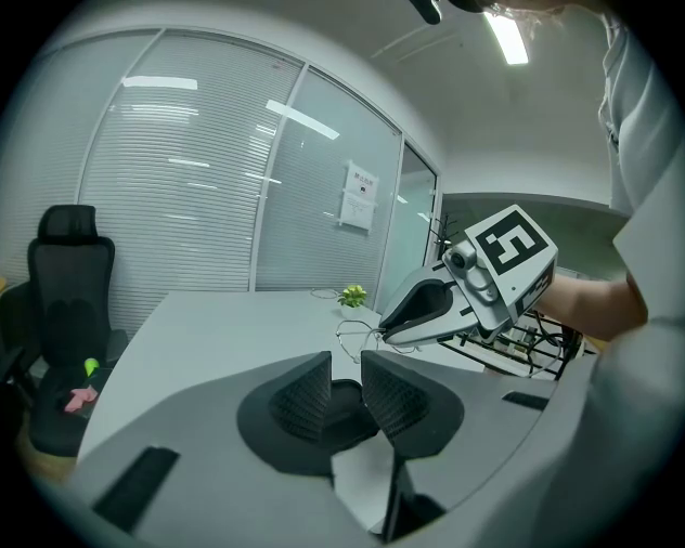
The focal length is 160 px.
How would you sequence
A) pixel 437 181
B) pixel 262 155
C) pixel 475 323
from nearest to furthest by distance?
pixel 475 323, pixel 262 155, pixel 437 181

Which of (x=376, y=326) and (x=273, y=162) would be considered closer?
(x=376, y=326)

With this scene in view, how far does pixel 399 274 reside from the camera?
1.76 meters

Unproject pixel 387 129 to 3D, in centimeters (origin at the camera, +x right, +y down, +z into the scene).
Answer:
(40.8, -131.9, 116.9)

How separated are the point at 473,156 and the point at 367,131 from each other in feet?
5.76

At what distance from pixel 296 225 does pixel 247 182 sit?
0.37 meters

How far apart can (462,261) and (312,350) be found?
449mm

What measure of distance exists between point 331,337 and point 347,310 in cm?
18.1

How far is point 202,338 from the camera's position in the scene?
0.37 meters

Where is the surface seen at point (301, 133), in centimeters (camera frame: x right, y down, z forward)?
(-25.1, -86.5, 80.8)

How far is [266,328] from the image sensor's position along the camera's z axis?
1.718 ft

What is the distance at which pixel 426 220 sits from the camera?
1902mm

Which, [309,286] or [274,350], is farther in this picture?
[309,286]

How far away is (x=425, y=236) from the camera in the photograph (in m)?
1.96

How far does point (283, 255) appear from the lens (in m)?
0.94

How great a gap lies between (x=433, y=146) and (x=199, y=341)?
107.29 inches

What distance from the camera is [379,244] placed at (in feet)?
4.60

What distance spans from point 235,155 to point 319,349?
0.99 metres

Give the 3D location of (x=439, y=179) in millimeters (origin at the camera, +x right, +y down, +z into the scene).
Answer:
(1330, -1304, 1864)

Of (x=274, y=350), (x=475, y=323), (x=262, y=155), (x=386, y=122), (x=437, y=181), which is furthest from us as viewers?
(x=437, y=181)

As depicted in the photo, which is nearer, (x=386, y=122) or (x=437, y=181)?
(x=386, y=122)

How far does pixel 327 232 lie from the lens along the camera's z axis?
3.544 ft

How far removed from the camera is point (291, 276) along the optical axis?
3.268 feet
